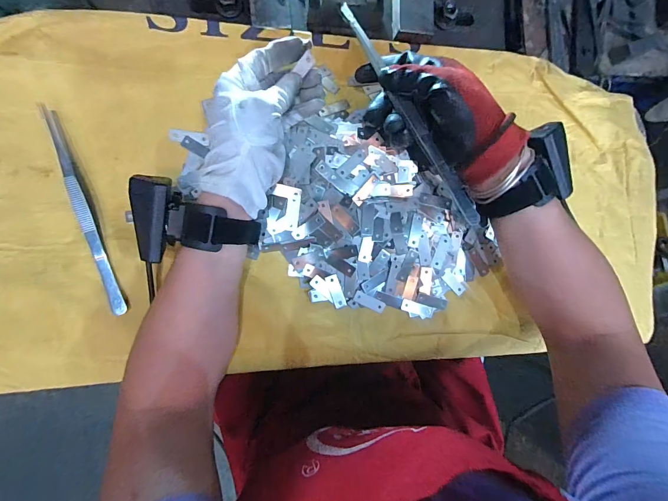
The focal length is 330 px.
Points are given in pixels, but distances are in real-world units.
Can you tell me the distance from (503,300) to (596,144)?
8.73 inches

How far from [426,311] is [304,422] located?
21.8 cm

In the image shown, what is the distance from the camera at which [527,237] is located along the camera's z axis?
297 millimetres

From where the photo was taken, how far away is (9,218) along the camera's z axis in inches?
11.24

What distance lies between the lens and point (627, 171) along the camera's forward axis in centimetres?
39.3

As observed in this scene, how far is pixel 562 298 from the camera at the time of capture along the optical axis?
298mm

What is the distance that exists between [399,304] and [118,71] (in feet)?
1.174

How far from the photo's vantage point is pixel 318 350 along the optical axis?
0.338 m

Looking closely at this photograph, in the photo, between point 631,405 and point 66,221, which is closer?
point 631,405

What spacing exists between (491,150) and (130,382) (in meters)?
0.356

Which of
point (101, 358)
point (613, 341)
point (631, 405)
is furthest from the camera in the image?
point (101, 358)

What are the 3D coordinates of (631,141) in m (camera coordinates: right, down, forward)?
(0.350, -0.128, 0.387)

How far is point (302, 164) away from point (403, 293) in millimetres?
172

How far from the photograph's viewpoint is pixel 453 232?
0.359 m

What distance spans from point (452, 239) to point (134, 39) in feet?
1.215

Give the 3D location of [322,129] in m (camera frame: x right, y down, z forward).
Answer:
(-0.012, -0.124, 0.338)

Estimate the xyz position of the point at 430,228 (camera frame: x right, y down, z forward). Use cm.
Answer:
(10.3, -2.3, 35.1)

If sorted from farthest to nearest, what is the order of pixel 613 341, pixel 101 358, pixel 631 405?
pixel 101 358
pixel 613 341
pixel 631 405

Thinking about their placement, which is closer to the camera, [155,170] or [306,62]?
[306,62]

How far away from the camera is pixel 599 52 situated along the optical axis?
2.139ft

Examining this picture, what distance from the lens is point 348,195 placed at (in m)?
0.335

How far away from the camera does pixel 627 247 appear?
15.32 inches

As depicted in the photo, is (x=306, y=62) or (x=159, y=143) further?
(x=159, y=143)
